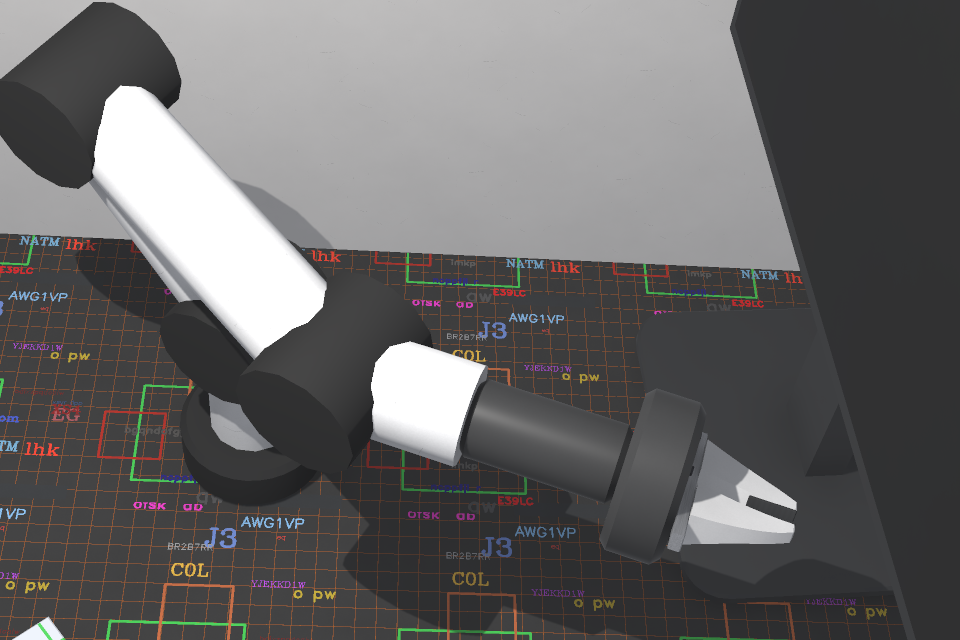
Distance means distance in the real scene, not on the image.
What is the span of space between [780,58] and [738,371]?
0.21 m

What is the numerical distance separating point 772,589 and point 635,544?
253mm

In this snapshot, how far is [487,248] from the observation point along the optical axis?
4.386 feet

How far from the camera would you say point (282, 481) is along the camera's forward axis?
956mm

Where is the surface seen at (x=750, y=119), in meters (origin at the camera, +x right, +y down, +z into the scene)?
(0.209, -0.155, 1.219)

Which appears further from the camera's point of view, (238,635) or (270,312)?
(238,635)

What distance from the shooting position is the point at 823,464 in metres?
1.00

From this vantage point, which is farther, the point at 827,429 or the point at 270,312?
the point at 827,429

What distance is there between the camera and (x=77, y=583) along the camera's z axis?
92.9cm

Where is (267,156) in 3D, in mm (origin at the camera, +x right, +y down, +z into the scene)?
(-168, -129, 1246)

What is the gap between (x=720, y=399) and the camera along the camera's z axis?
40.92 inches

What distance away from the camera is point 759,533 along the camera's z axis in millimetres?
730

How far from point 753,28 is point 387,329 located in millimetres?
423

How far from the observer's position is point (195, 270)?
0.78 metres

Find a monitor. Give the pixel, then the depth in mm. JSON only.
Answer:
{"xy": [874, 308], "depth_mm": 856}

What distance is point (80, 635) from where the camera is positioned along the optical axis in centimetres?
90.9

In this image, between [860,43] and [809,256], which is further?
[809,256]

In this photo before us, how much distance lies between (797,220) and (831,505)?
0.18m
